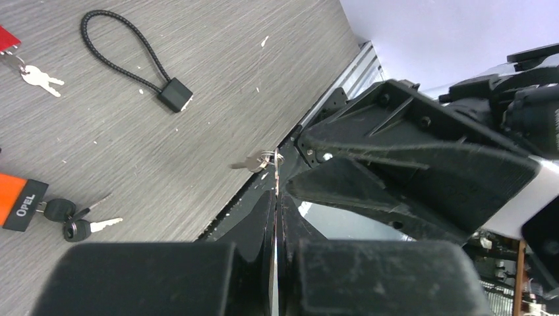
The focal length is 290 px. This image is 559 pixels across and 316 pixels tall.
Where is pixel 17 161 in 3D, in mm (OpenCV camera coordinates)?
(-248, 3, 267)

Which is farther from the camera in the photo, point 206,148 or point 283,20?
point 283,20

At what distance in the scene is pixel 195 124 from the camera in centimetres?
39.4

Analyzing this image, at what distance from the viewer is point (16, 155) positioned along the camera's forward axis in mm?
266

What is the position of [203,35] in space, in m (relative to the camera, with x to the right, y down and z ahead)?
(-0.110, -0.177, 0.409)

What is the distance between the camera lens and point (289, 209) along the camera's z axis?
0.107m

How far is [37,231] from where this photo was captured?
274 millimetres

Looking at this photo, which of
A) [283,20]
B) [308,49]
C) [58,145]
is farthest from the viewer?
[308,49]

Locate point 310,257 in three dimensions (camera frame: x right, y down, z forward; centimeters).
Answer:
(0.4, 1.1, 3.3)

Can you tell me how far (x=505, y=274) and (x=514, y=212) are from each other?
3171mm

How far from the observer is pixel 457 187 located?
0.170 metres

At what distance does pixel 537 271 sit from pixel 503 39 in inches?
24.30

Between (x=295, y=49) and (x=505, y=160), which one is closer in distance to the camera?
(x=505, y=160)

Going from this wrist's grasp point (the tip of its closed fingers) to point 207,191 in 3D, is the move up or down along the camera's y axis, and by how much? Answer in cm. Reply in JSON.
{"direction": "down", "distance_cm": 2.8}

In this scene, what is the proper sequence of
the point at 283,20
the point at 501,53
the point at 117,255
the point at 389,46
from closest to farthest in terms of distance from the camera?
1. the point at 117,255
2. the point at 283,20
3. the point at 501,53
4. the point at 389,46

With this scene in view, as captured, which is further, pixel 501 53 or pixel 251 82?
pixel 501 53

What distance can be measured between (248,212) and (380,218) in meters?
0.287

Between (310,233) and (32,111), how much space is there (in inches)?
12.73

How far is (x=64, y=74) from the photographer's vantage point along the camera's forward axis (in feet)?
0.964

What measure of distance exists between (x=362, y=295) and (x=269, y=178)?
452 mm

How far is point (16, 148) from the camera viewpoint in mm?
267

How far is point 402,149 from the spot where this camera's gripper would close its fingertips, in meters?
0.074

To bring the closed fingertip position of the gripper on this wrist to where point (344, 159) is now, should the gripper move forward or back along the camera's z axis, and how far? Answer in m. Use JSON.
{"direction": "forward", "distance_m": 0.059}

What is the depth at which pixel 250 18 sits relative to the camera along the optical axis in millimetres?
471

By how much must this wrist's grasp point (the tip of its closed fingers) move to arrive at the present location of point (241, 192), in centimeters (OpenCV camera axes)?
(-5.6, 3.4, 29.3)

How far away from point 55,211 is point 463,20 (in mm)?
777

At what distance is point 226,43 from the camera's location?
0.436 m
